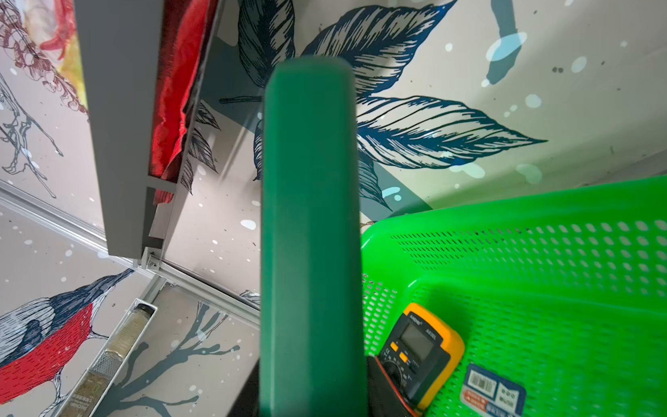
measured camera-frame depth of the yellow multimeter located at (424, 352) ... 28.9 cm
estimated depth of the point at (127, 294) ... 65.7 cm
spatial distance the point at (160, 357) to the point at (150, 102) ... 71.7 cm
